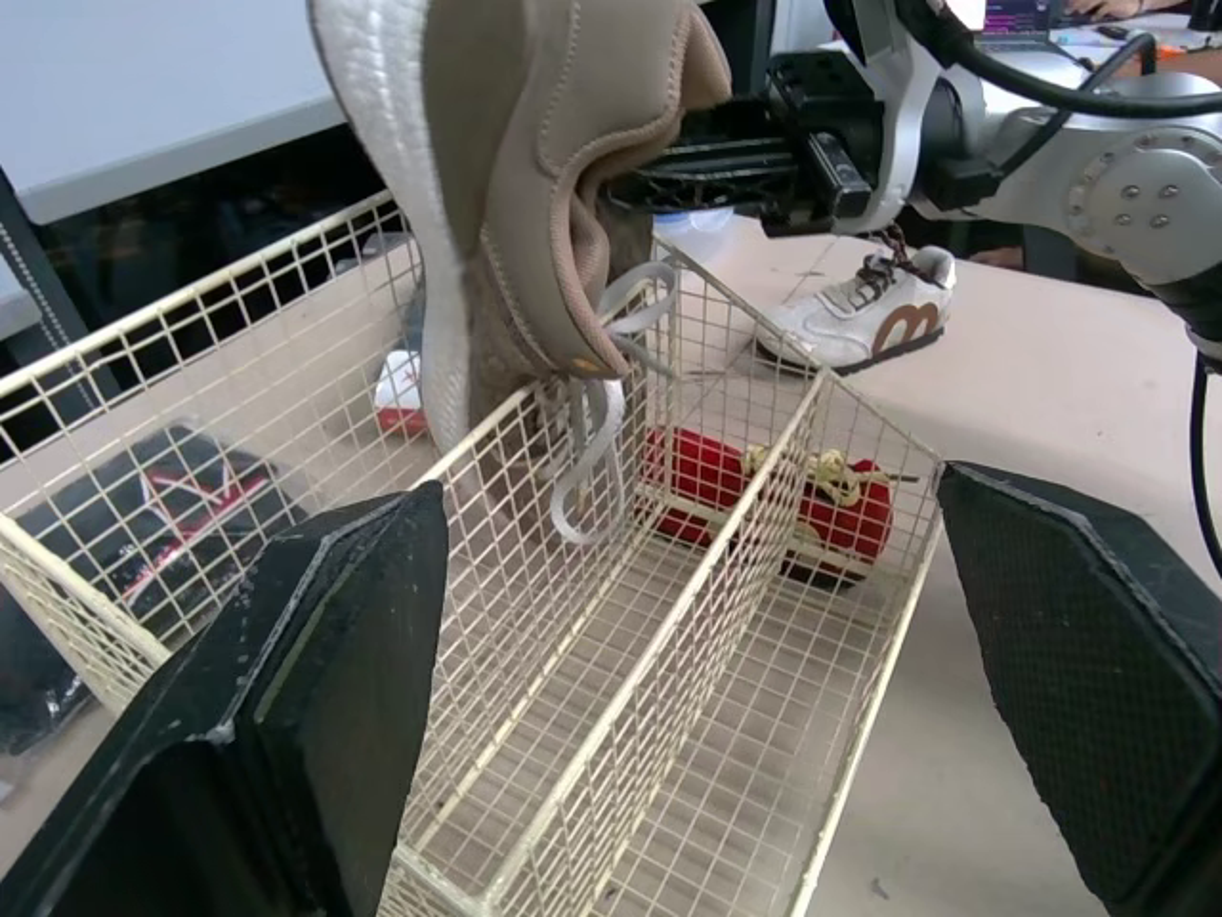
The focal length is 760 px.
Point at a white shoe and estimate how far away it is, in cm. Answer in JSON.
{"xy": [875, 316], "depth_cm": 55.5}
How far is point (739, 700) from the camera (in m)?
0.35
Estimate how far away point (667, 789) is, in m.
0.32
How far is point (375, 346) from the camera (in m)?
0.57
